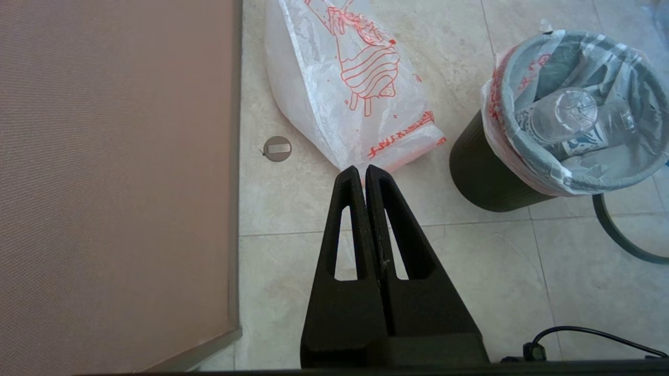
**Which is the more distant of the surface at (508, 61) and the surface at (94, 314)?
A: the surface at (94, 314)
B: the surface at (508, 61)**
B

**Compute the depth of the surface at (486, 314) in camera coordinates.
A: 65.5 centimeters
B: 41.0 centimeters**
A

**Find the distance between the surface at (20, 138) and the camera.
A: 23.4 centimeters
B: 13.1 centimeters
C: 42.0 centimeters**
A

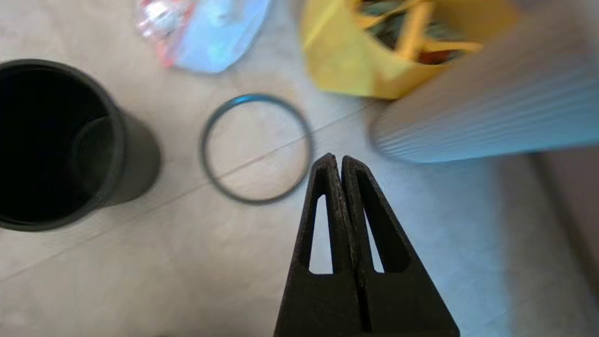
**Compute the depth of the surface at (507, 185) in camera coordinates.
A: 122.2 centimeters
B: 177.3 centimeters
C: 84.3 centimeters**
C

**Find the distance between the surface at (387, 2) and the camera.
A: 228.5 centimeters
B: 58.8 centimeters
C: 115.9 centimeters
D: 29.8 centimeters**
B

